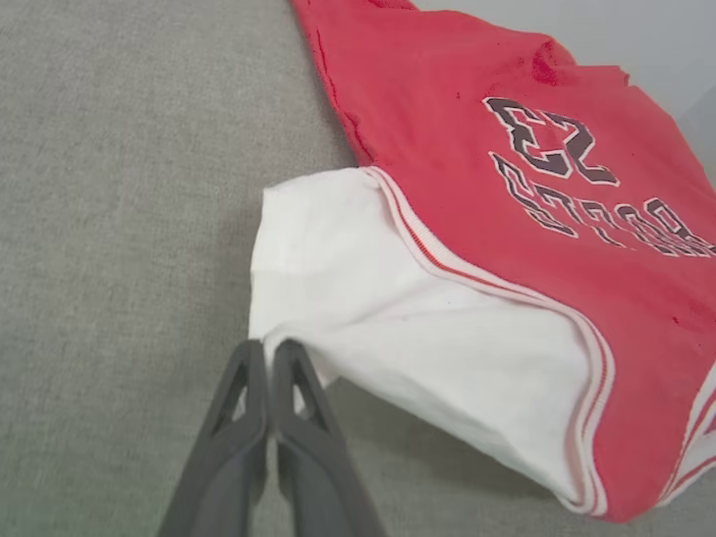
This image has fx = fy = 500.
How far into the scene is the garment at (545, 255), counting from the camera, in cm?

26.8 cm.

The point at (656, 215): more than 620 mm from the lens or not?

No.

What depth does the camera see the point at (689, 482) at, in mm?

240 mm.

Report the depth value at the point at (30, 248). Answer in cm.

16.7 cm.

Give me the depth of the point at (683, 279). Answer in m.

0.308 m.

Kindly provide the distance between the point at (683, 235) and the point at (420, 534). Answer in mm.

280 mm.

